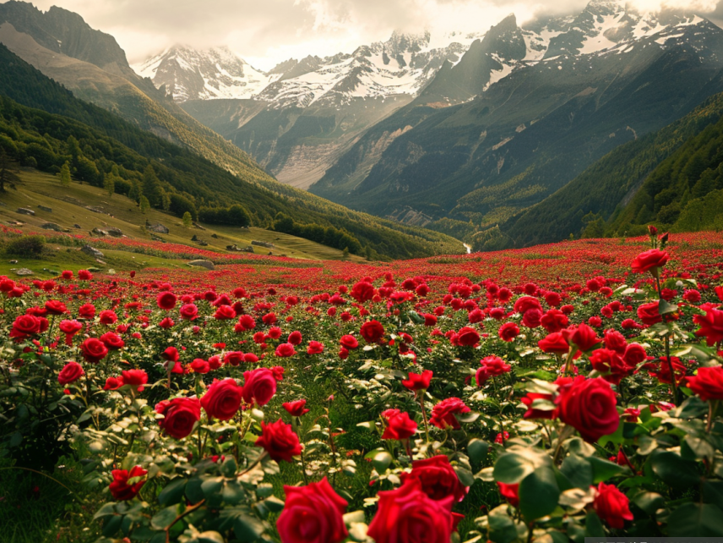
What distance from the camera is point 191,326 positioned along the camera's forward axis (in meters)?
6.32

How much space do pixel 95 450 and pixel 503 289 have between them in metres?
4.94

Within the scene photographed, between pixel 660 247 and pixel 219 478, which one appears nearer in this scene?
pixel 219 478

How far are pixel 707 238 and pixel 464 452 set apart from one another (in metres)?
26.1

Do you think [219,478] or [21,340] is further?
[21,340]

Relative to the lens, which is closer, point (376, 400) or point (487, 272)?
point (376, 400)

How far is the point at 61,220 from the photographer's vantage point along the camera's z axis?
4802cm

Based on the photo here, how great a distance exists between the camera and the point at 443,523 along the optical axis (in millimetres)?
1082

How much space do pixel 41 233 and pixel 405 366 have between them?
44746mm

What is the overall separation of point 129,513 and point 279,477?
2.24 m

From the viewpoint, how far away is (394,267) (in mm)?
28470

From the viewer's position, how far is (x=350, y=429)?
4.35m

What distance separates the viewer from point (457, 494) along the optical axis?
1.74 m

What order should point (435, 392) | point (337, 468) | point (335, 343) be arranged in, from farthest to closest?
1. point (335, 343)
2. point (435, 392)
3. point (337, 468)

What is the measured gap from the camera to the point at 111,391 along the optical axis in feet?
9.75

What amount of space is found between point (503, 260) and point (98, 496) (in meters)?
25.1

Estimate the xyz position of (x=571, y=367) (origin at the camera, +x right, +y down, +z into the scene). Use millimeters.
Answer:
(1466, 680, 2683)

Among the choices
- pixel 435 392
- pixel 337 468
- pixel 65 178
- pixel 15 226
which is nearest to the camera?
pixel 337 468

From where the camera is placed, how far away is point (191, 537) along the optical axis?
4.81ft

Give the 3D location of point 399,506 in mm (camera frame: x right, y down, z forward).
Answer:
(115, 730, 1140)

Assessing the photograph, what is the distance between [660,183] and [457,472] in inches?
3540

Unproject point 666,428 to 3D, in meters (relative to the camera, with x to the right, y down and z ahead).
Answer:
(1.45, 0.75, 1.85)

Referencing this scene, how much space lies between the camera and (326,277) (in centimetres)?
2005
